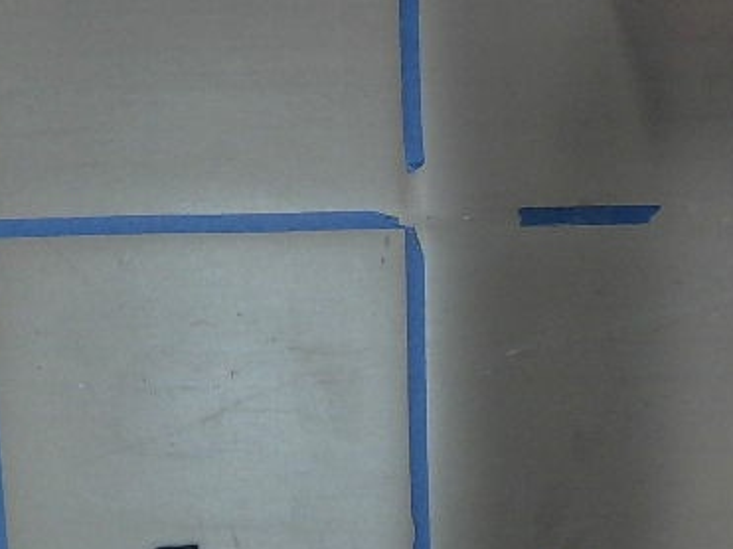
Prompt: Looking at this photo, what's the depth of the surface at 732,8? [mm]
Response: 453 millimetres.

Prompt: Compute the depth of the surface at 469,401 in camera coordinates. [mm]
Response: 504 millimetres.

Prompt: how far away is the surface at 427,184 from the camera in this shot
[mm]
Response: 483 millimetres.

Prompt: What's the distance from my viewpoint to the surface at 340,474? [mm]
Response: 518 millimetres.

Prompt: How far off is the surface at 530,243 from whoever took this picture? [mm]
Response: 485 millimetres.

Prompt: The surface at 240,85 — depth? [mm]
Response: 481 millimetres.

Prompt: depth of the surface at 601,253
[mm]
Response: 483 millimetres.

